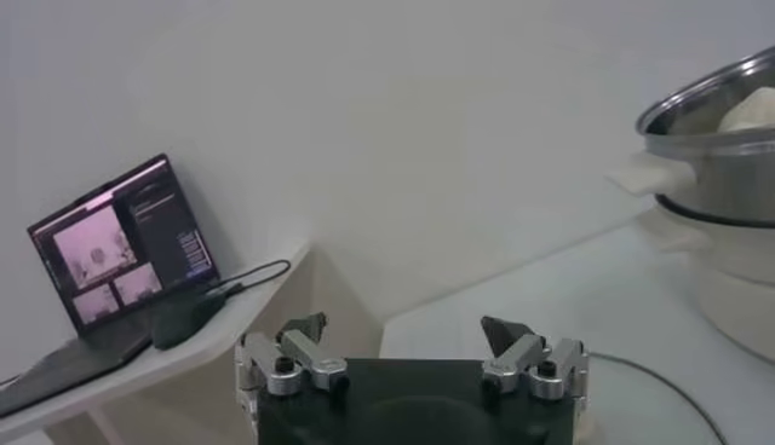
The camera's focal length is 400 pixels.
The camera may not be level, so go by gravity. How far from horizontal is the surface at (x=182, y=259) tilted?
80 degrees
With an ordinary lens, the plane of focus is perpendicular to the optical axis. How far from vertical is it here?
13 degrees
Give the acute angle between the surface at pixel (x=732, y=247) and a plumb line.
9 degrees
